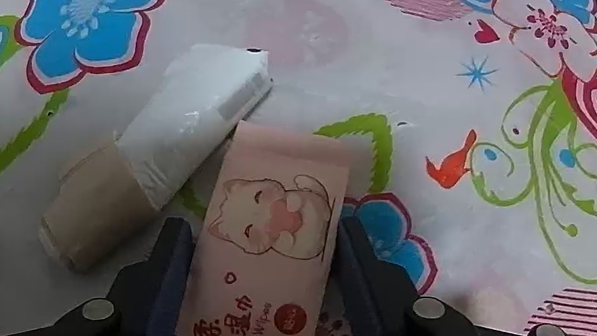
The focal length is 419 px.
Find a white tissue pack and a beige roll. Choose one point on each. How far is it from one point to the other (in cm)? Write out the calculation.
White tissue pack: at (197, 121), depth ≈ 13.2 cm
Beige roll: at (89, 218), depth ≈ 11.4 cm
Difference across the image ≈ 4.2 cm
Depth difference = 13.2 − 11.4 = 1.8 cm
Straight-line distance = √(difference across the image² + depth difference²) = √(4.2² + 1.8²) = 4.6 cm
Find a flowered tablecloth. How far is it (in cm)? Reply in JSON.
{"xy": [401, 81], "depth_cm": 15.9}
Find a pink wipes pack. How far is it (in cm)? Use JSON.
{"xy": [272, 257], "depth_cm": 11.2}
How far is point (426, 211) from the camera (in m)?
0.128
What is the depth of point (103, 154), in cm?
12.4
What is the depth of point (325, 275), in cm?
10.9
